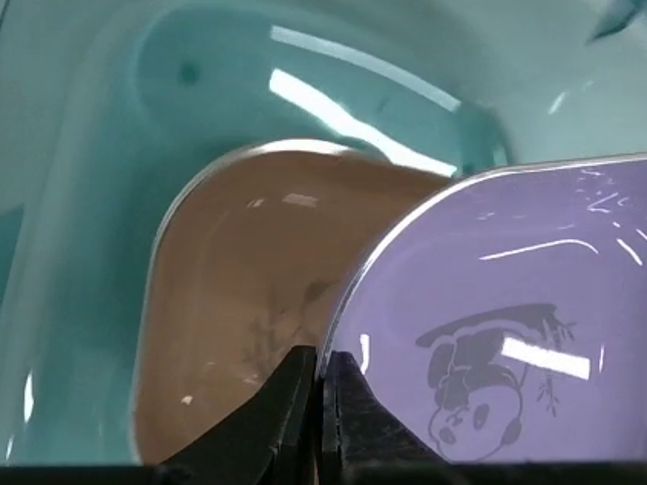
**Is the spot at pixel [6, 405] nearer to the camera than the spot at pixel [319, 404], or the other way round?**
the spot at pixel [319, 404]

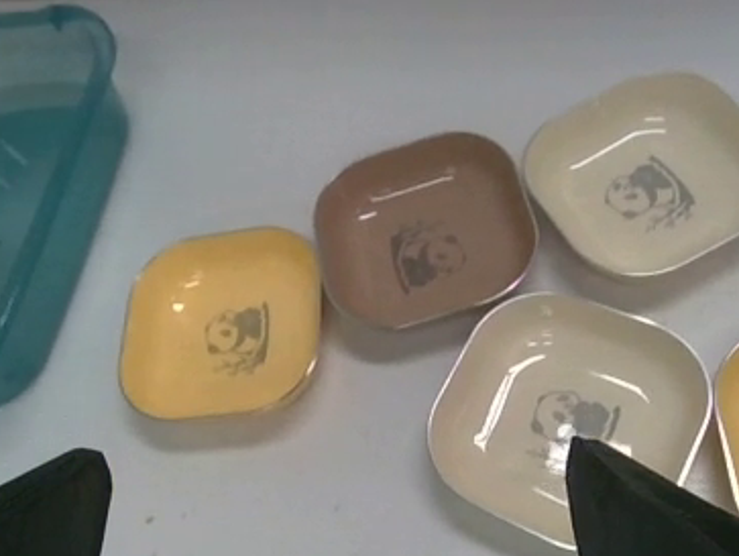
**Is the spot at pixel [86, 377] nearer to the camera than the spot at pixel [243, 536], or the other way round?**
the spot at pixel [243, 536]

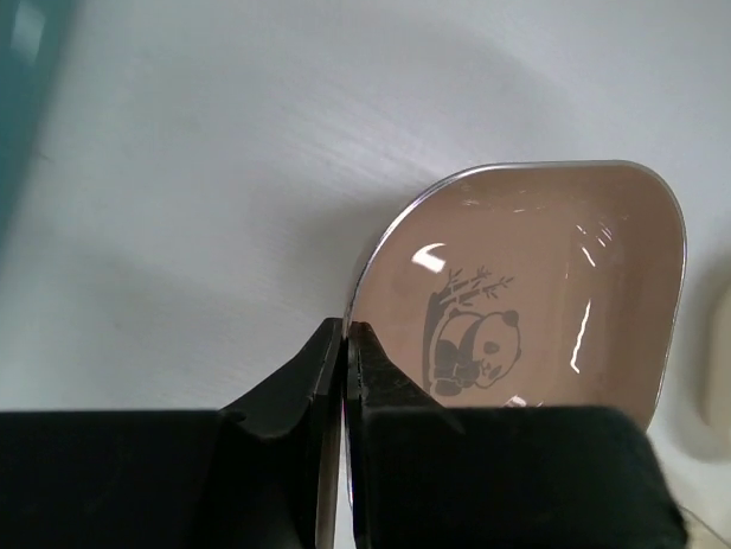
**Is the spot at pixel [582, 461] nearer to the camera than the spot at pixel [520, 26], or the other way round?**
the spot at pixel [582, 461]

